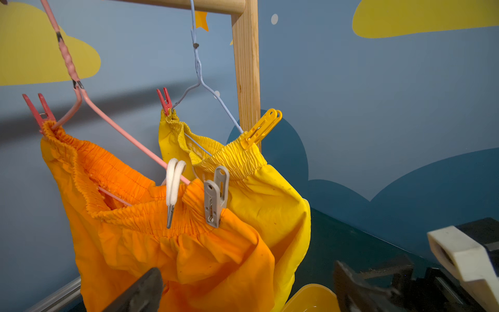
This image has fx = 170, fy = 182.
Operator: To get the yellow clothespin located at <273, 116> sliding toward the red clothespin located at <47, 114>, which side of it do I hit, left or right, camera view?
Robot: Right
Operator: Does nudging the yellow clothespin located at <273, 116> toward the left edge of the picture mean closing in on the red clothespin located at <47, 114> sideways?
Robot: Yes
